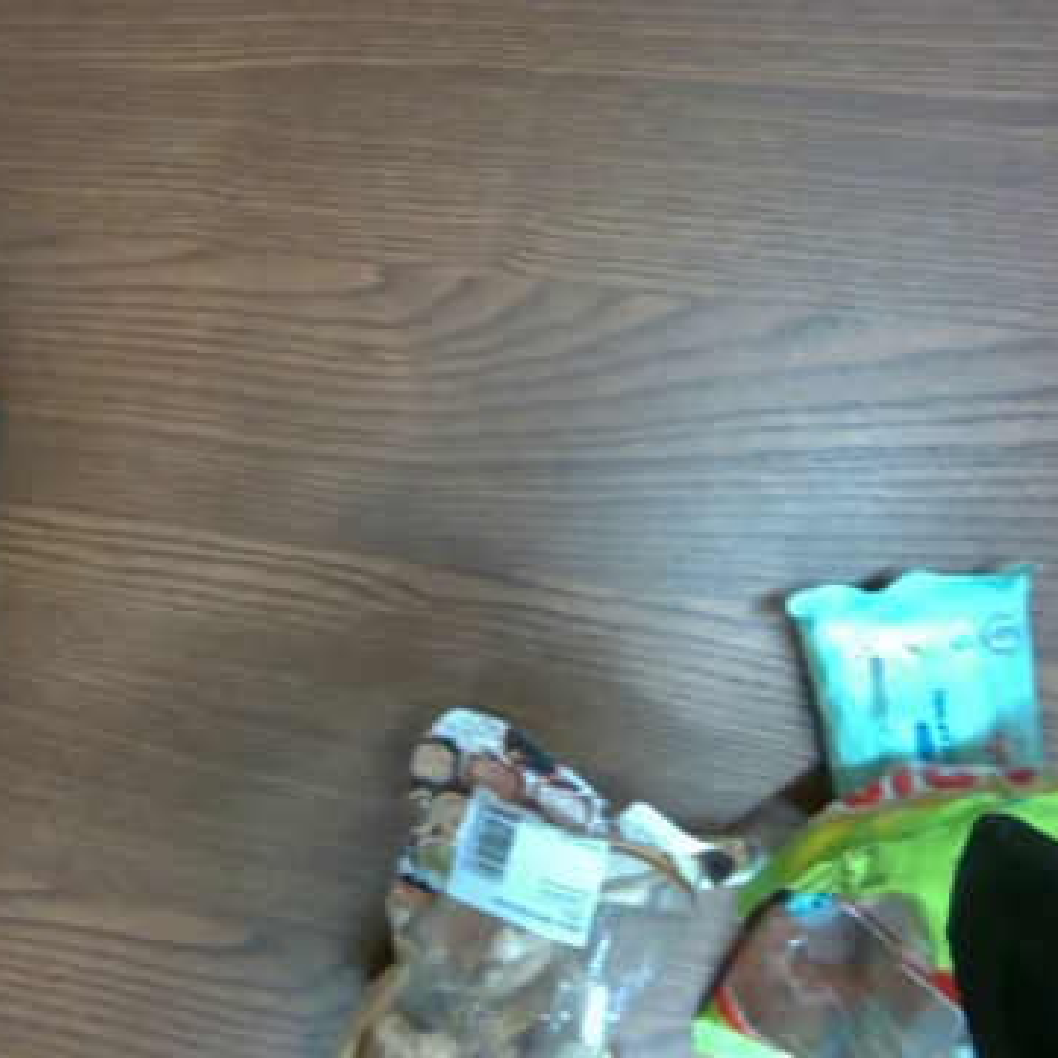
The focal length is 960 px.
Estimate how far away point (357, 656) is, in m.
0.395
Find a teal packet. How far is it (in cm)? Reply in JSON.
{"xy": [918, 645], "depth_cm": 33.1}
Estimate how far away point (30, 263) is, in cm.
42.4
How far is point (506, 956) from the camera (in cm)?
31.4
